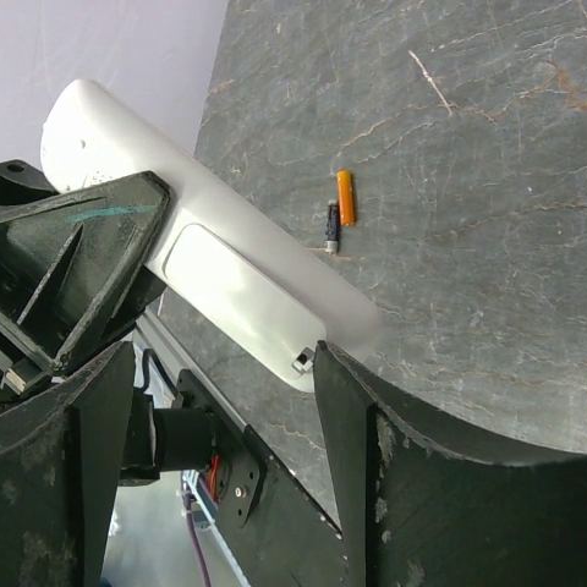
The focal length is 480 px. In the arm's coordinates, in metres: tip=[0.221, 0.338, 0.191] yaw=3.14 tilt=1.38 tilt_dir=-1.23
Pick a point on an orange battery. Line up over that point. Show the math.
Orange battery: pixel (344, 176)
Where the gripper would land: (268, 356)
Error right in the image ≈ -0.106 m (measured in the arm's xy plane; from this camera angle, the point appears right of the landing spot)
Error up in the image ≈ 0.167 m
Image right, in the arm's axes = (cos(yaw), sin(yaw)) = (cos(3.14), sin(3.14)) = (-1.000, 0.002)
Image up, in the arm's axes = (-sin(yaw), cos(yaw)) = (-0.002, -1.000)
Move = error right × image right + error up × image up = -0.106 × (-1.000, 0.002) + 0.167 × (-0.002, -1.000) = (0.106, -0.167) m
Target = tip + move = (0.221, 0.338) + (0.106, -0.167) = (0.327, 0.171) m
Length of the move = √(0.106² + (-0.167)²) = 0.198 m
Lined up to begin with (within 0.02 m)? 0.198 ≥ 0.02, so no
